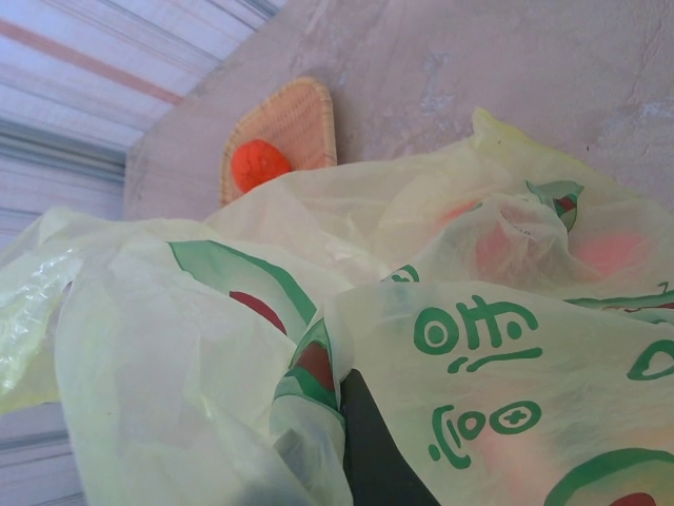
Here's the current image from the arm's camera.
which one closer to camera, pixel (193, 65) or pixel (537, 173)? Answer in a sentence.
=> Of pixel (193, 65) and pixel (537, 173), the camera is closer to pixel (537, 173).
Pixel (184, 22) — depth? Answer in a sentence.
=> The picture puts pixel (184, 22) at a depth of 55.0 centimeters.
closer to camera: pixel (393, 133) or pixel (634, 227)? Answer in a sentence.
=> Out of pixel (393, 133) and pixel (634, 227), closest to the camera is pixel (634, 227).
In the actual world, pixel (537, 173) is how far from pixel (606, 45)? Answer in a sentence.
=> The estimated distance from pixel (606, 45) to pixel (537, 173) is 9.3 centimeters.
Work out how far pixel (193, 65) is from pixel (602, 105). Answer in a sentence.
=> The 3D distance between pixel (193, 65) and pixel (602, 105) comes to 57.3 centimeters.
So how far away from us is pixel (602, 105) in this picture? Answer in a sentence.
=> Relative to the camera, pixel (602, 105) sits at a depth of 25.8 centimeters.
